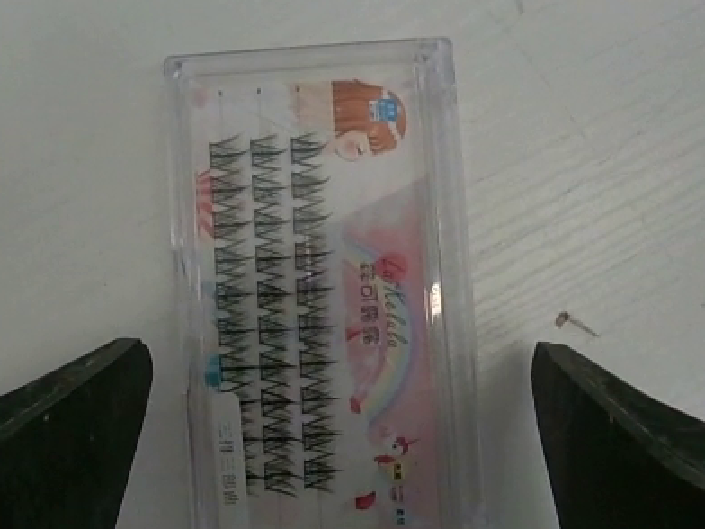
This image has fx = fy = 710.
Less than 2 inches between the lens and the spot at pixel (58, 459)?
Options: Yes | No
No
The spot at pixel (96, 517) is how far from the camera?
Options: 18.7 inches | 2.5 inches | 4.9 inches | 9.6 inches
4.9 inches
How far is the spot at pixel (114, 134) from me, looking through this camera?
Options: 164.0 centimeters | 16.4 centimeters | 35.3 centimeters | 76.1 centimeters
16.4 centimeters
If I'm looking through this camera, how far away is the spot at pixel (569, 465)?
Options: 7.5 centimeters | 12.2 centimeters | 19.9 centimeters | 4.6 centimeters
12.2 centimeters
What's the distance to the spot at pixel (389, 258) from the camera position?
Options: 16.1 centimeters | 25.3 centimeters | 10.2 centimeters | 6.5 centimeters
16.1 centimeters
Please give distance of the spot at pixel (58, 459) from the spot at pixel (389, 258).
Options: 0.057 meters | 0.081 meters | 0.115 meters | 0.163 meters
0.081 meters
